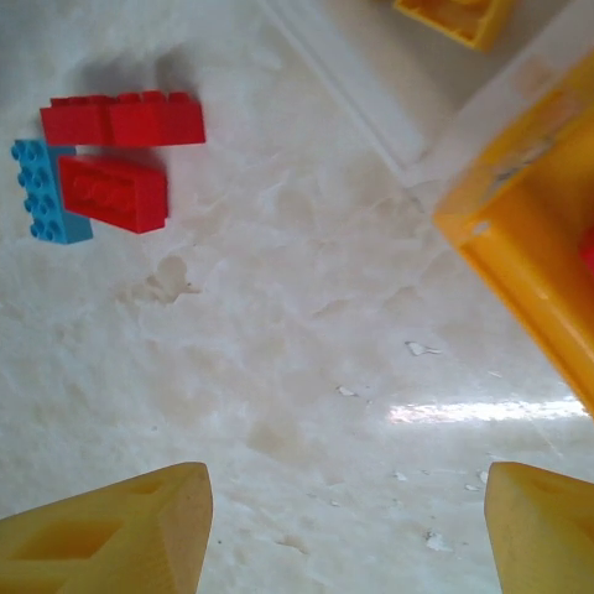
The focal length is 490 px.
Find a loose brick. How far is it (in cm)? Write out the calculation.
Location: (104, 167)
Edges: (103, 222), (121, 158)
Apparent size = √((121 − 103)² + (222 − 158)²) = 66 px
Real size ≈ 3.8 cm
Depth = focal length × real size ÷ apparent size = 490 × 3.8 ÷ 66 = 28.2 cm
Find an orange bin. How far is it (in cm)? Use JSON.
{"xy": [531, 285], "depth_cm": 15.2}
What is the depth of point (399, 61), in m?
0.163
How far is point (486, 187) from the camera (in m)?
0.121
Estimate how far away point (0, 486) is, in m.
0.556
